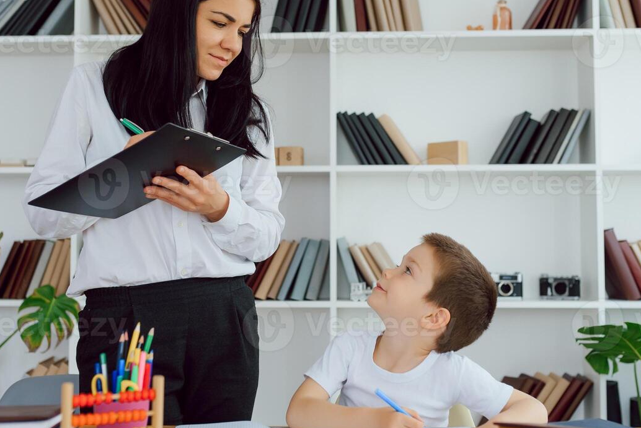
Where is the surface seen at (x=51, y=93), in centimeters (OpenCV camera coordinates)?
(-118, -53, 323)

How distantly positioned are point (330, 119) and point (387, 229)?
0.55 meters

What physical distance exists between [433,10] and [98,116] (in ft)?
6.73

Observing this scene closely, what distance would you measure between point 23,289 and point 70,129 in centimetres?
175

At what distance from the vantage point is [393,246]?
321cm

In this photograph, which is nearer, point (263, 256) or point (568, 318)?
point (263, 256)

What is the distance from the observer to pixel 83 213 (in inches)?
53.3

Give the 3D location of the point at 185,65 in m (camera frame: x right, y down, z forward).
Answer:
(-0.29, -0.32, 1.57)

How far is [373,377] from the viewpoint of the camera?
151 centimetres

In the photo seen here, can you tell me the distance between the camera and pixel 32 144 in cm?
322

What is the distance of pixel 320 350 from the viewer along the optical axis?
3.14 meters

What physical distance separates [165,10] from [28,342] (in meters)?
1.60

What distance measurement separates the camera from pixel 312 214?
3.18m

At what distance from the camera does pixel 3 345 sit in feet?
10.5

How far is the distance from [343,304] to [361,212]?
0.48 m

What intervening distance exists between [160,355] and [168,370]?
0.11 feet

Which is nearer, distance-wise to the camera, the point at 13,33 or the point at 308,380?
the point at 308,380

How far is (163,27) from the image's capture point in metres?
1.58

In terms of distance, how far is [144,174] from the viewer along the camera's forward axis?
1.30m

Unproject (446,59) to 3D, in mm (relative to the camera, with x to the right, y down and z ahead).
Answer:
(544, -672, 3209)

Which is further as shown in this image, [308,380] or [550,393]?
[550,393]
